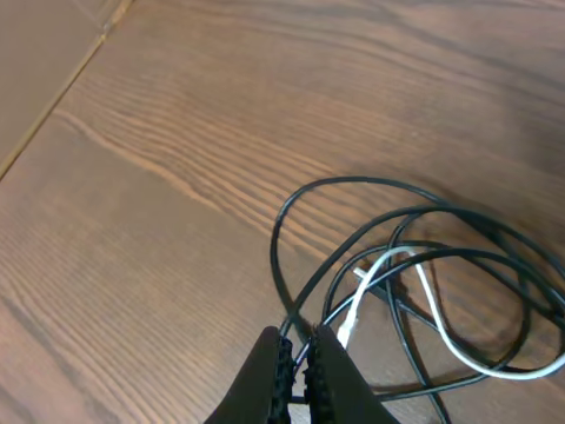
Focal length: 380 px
How far off is point [452, 395] from whoever took this picture?
A: 16.9 cm
B: 24.4 cm
B: 24.4 cm
How far off is point [353, 386] from whoever took this picture?
A: 3.5 cm
B: 1.9 cm
C: 6.4 cm
D: 1.0 cm
C: 6.4 cm
How far off is point [39, 39] from whoever took this picture?
A: 43.9 cm
B: 4.6 cm
C: 20.7 cm
D: 9.8 cm
A: 43.9 cm
How far off is point [4, 130] from whoever took this picture?
A: 83.3 cm
B: 45.0 cm
B: 45.0 cm
How far off is point [178, 147] from whoever took this picture?
A: 81.1 cm
B: 39.3 cm
C: 167.4 cm
B: 39.3 cm
